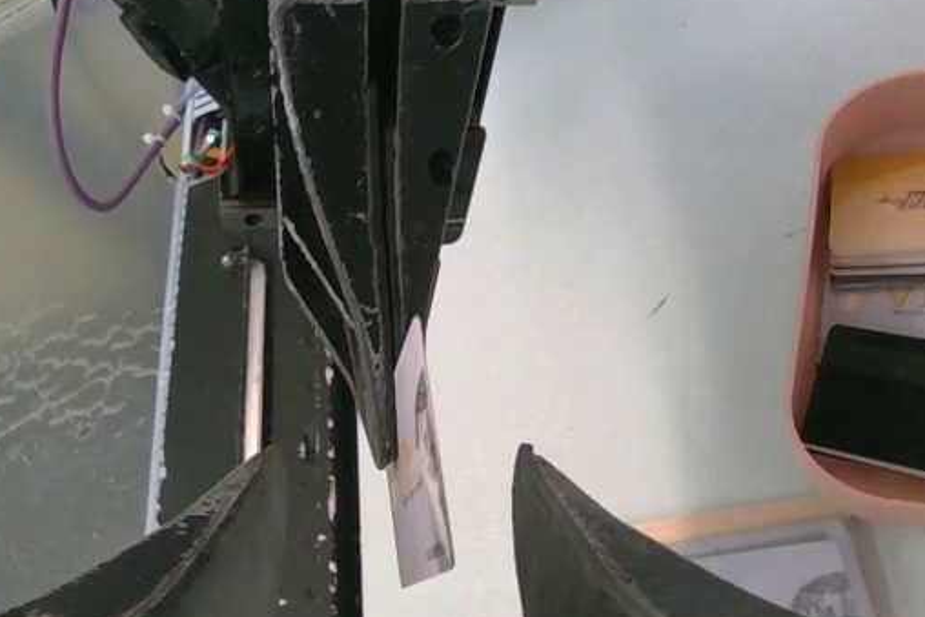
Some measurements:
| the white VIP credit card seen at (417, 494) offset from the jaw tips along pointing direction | 2.6 centimetres |
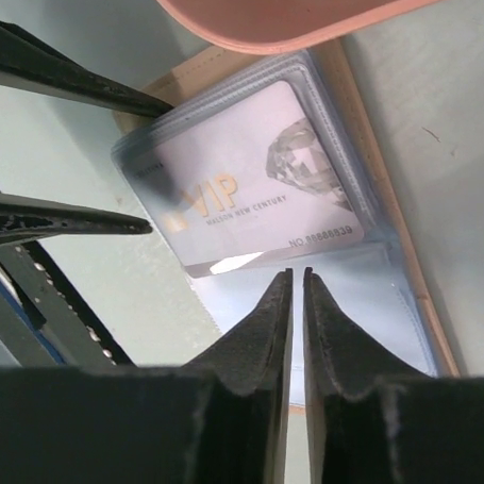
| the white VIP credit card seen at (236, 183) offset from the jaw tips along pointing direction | 2.9 centimetres |
